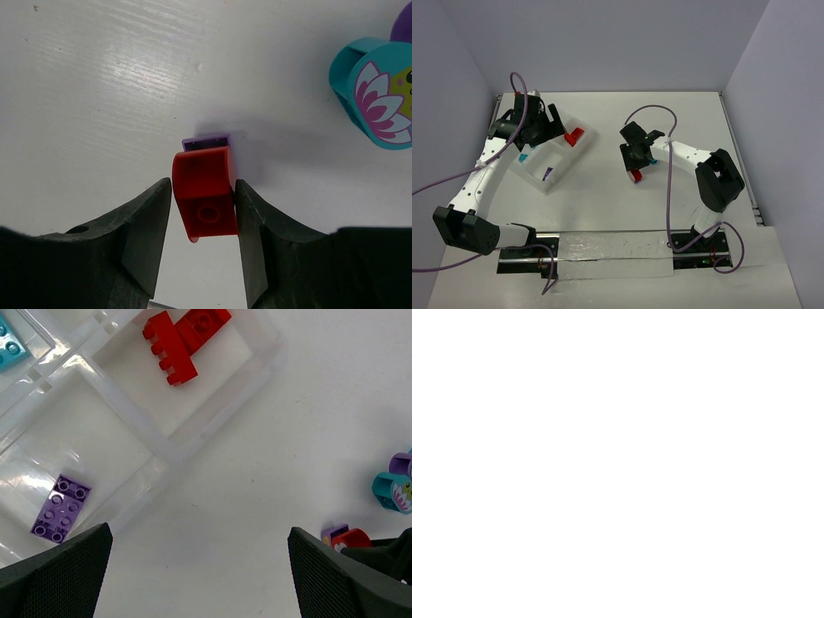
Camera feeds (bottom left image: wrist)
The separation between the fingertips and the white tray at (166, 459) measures 14.1cm.
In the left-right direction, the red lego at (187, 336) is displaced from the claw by 2.1cm left.
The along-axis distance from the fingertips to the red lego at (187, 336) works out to 23.8cm.
